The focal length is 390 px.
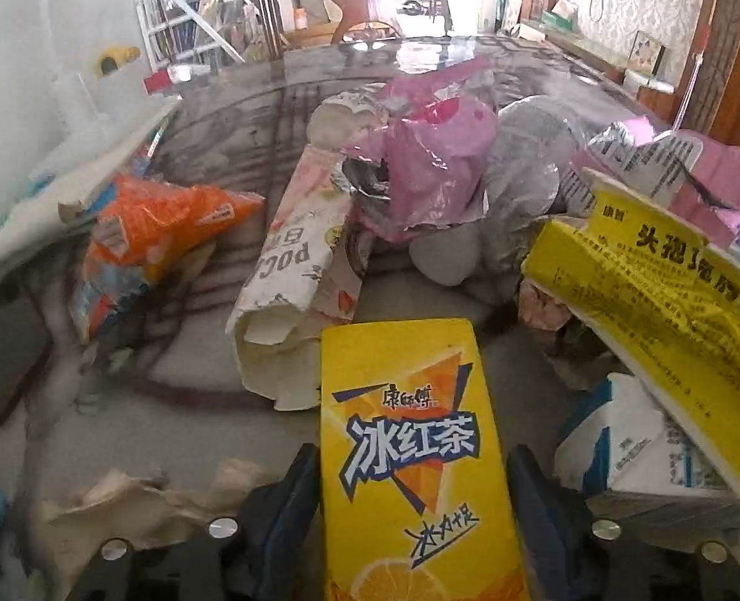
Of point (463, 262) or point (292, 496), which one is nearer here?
point (292, 496)

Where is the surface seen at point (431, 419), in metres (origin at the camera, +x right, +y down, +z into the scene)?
(0.018, 0.036, 0.112)

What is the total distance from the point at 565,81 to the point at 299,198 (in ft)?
1.57

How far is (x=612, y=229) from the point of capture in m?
0.12

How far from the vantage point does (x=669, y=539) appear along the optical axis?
0.10m

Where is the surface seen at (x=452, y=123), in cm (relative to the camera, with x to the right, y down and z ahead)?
(3.6, -8.3, 16.7)

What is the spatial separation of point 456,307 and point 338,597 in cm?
14.5

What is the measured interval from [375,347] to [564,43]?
11.457 ft

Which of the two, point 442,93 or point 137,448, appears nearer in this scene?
point 137,448

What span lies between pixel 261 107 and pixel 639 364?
17.41 inches

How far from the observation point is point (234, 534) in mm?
68

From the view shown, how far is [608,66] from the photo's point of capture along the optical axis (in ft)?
6.62

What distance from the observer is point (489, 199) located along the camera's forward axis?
0.19m

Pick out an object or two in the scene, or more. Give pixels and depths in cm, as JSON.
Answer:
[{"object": "yellow tea carton", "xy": [415, 487], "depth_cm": 9.9}]

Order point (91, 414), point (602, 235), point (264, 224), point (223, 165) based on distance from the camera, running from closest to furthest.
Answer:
point (602, 235) → point (91, 414) → point (264, 224) → point (223, 165)

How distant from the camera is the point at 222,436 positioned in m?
0.16

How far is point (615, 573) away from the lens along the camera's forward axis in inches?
1.92

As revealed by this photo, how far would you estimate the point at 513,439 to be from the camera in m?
0.15
